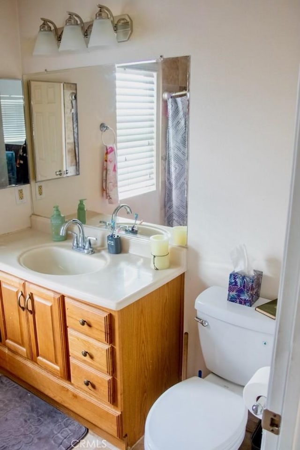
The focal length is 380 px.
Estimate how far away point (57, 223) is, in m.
2.387
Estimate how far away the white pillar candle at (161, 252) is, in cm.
189.7
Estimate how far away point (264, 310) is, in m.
1.610
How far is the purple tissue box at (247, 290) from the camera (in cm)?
167.2
